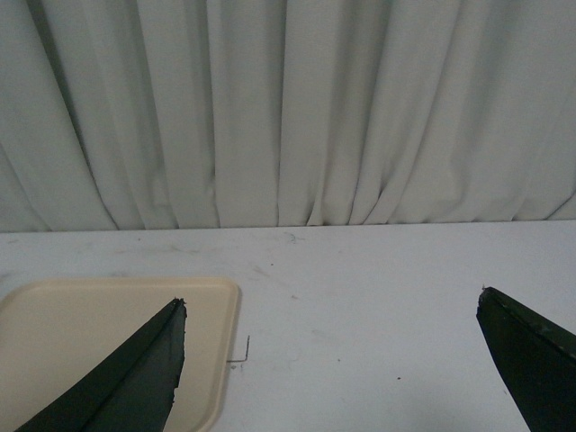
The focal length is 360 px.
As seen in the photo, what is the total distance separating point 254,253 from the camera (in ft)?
1.845

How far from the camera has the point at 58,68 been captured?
47.1 cm

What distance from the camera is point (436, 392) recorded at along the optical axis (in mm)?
355

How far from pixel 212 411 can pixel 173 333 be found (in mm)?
286

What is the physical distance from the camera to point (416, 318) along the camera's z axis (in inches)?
17.40

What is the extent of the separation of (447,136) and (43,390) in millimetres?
586

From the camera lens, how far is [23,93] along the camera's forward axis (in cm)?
46.5

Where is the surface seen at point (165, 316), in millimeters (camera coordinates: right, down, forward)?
(-30, 24, 88)

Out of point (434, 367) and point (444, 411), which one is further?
point (434, 367)

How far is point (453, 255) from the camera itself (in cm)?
55.4

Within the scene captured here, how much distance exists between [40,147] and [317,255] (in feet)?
1.421

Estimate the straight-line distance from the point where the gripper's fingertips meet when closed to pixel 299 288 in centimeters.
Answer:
39.7

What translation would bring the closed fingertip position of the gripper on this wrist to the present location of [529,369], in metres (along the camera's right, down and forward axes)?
(0.047, 0.011, -0.020)

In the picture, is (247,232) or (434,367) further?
(247,232)

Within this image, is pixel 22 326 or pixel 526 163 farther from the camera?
pixel 526 163

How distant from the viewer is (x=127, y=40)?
0.438m

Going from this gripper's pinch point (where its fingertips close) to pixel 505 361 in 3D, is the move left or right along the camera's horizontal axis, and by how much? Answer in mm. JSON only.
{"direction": "right", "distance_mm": 46}

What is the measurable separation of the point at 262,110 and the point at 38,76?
29.0 centimetres

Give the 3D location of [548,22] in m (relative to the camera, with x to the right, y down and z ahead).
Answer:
(0.318, -0.242, 0.435)

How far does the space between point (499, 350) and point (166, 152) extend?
502mm

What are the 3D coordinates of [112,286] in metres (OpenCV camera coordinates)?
(-0.242, 0.092, 0.491)

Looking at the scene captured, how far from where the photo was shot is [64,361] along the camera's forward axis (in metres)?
0.386

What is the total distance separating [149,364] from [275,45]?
1.477 ft

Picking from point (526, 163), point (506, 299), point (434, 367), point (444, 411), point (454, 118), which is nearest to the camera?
point (506, 299)

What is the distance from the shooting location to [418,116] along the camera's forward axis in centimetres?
48.8

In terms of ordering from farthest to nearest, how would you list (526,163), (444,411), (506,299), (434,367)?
1. (526,163)
2. (434,367)
3. (444,411)
4. (506,299)

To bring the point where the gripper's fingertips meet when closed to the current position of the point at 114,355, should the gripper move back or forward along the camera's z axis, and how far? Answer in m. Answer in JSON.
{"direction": "back", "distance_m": 0.025}
